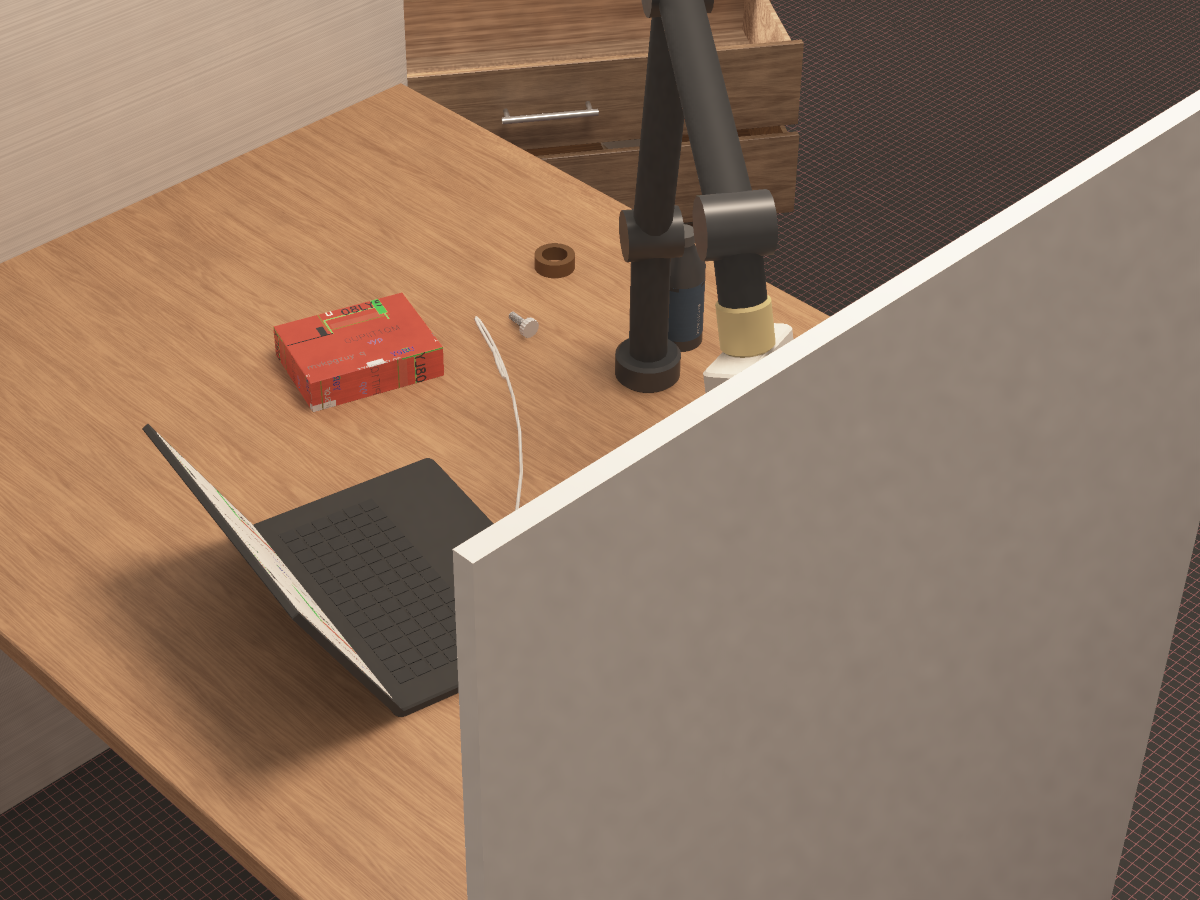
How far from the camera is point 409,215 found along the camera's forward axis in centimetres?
283.8

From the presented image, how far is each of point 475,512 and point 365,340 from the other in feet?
0.999

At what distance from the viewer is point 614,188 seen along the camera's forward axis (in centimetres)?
350.5

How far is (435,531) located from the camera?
7.659 feet

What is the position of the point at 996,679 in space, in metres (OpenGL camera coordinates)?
(0.393, -0.228, -2.193)

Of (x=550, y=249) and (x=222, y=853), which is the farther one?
(x=222, y=853)

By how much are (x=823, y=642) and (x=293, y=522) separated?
0.698 metres

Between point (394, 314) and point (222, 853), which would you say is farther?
point (222, 853)

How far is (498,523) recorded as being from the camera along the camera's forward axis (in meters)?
1.490

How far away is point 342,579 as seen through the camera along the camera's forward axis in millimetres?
2272

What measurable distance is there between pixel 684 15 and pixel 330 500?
0.653m

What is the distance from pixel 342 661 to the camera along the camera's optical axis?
204.3 cm

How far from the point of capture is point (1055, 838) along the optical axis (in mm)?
2536

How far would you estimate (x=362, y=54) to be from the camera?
3027 mm

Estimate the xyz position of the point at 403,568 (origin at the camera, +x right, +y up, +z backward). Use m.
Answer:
(-0.203, -0.123, -2.287)

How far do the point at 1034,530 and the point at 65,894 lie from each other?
162.0cm

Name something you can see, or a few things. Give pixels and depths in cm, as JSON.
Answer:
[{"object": "bolt", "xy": [525, 325], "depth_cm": 261.5}]

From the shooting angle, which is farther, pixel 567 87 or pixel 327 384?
pixel 567 87
